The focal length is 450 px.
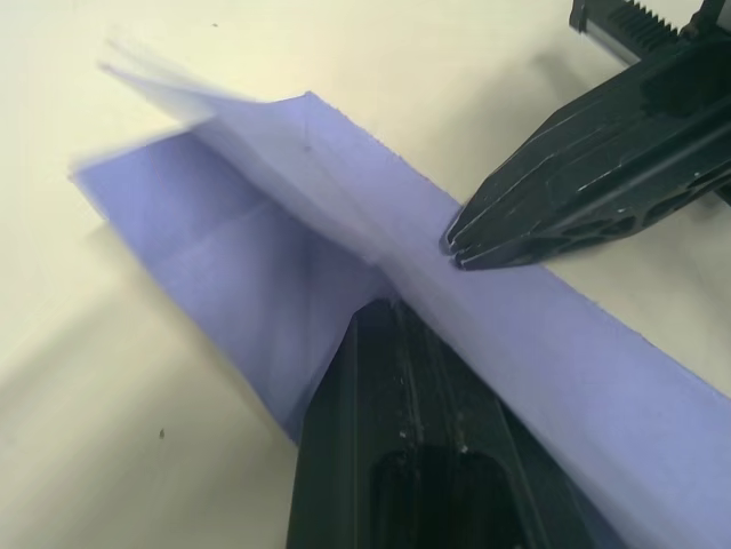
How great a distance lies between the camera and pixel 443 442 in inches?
2.23

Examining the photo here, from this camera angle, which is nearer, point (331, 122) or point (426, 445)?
point (426, 445)

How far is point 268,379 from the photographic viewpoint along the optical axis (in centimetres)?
8.4

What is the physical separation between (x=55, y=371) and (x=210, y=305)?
0.036m

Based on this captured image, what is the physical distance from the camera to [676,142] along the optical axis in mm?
79

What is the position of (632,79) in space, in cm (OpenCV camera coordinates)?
(5.2, -3.8, 8.7)

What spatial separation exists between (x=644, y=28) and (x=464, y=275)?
8.3 cm

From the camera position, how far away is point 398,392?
0.205ft

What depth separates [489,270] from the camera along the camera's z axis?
9.4 cm

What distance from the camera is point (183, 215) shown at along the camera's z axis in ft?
0.313

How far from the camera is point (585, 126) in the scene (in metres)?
0.087

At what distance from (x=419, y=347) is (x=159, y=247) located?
5.8 cm

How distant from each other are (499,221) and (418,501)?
2.18 inches

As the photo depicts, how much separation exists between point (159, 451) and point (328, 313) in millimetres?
41

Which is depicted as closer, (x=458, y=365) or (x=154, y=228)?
(x=458, y=365)

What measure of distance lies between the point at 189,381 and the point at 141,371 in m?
0.011

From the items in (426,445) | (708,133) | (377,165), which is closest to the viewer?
(426,445)

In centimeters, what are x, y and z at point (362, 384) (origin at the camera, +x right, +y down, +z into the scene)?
(0.0, 1.6, 6.3)

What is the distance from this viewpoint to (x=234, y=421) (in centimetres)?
8.5

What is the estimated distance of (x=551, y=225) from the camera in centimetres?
8.3

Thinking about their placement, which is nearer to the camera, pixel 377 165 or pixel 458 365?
pixel 458 365

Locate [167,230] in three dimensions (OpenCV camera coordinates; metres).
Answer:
(-0.042, -0.009, 0.094)

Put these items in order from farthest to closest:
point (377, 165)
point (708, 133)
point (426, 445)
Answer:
point (377, 165)
point (708, 133)
point (426, 445)
